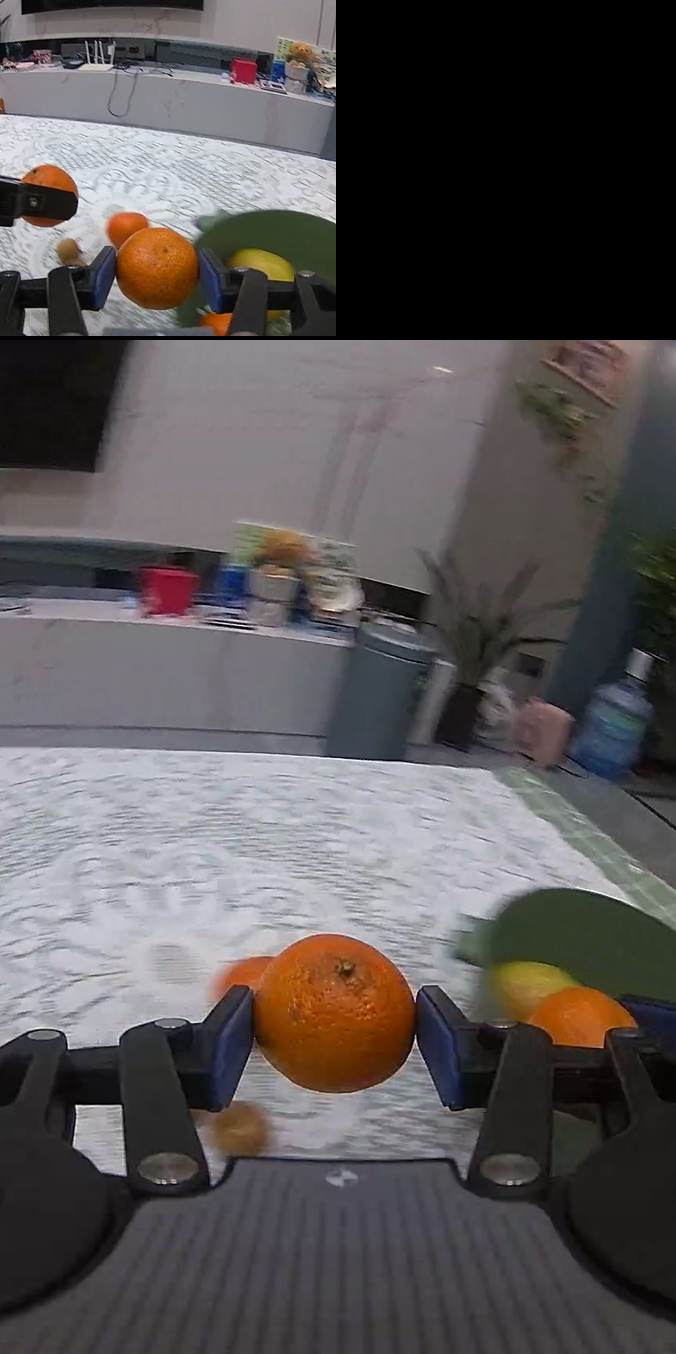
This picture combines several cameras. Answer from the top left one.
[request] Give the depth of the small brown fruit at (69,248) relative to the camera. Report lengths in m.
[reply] 0.288 meters
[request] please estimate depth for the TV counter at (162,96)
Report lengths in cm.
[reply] 163.0 centimeters
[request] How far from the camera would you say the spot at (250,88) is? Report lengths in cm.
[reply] 151.9 centimeters
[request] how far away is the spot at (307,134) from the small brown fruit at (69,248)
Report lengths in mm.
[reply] 1565 millimeters
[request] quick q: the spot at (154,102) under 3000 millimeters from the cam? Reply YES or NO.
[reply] YES
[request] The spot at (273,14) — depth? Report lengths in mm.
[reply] 1524 millimeters
